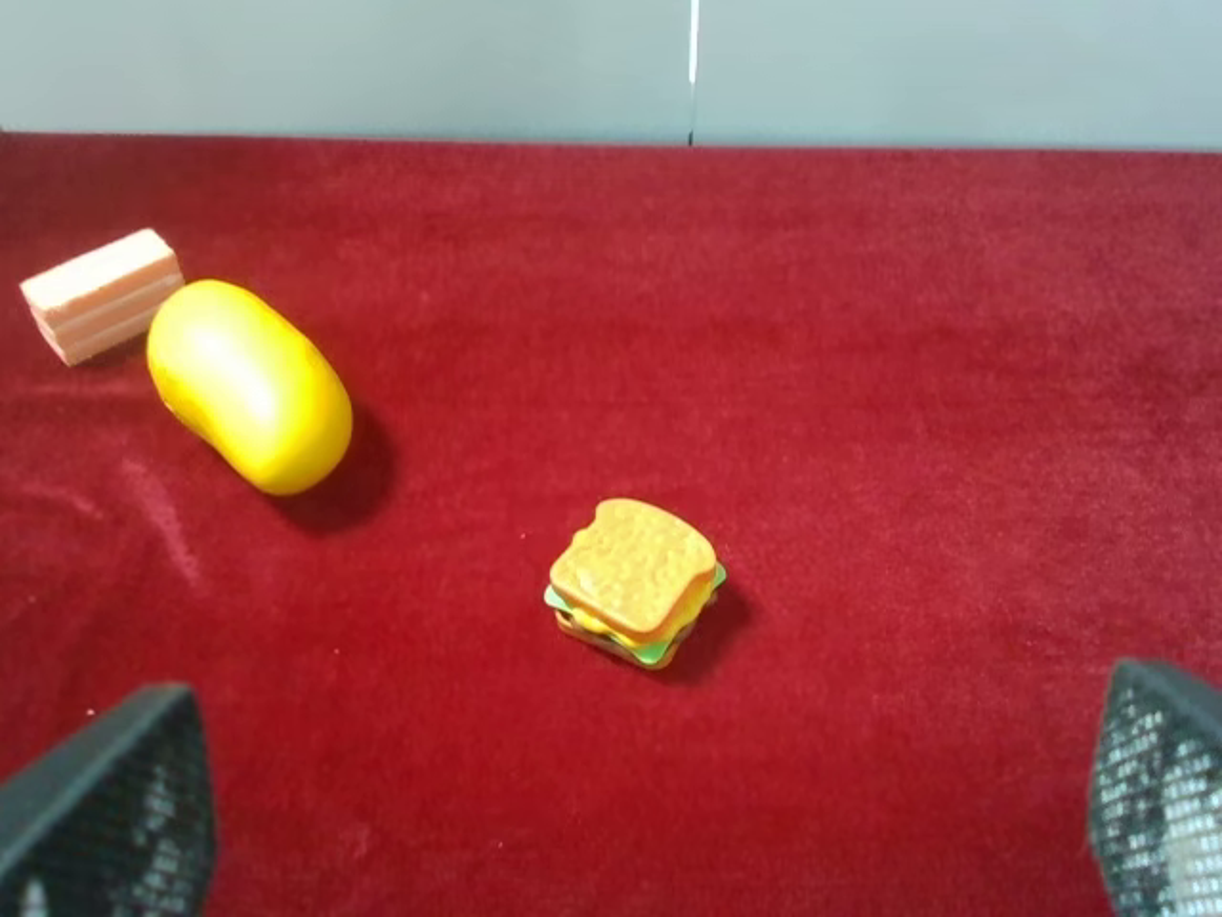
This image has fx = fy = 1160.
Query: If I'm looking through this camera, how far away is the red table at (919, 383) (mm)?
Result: About 531 mm.
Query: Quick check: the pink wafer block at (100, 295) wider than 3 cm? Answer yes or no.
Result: Yes.
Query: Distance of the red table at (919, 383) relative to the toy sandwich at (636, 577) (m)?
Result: About 0.185 m.
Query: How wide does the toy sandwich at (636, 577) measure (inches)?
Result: About 2.2 in.
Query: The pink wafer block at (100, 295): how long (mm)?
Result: About 68 mm.
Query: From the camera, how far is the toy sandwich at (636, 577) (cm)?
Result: About 42.6 cm.
